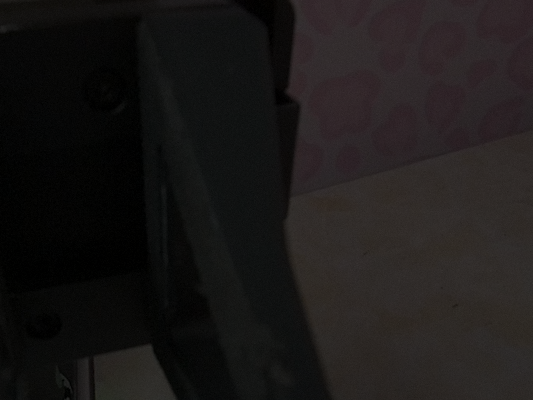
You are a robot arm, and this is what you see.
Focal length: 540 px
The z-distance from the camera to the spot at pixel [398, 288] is 47.5 cm.
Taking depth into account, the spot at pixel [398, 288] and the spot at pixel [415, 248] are 5.9 cm apart.
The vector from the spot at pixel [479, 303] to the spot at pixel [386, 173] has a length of 23.2 cm.
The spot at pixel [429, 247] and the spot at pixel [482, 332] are 11.2 cm apart.
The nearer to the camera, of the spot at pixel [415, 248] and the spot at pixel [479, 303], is the spot at pixel [479, 303].
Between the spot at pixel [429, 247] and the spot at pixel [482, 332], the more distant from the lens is the spot at pixel [429, 247].
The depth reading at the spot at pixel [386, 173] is 65.5 cm.
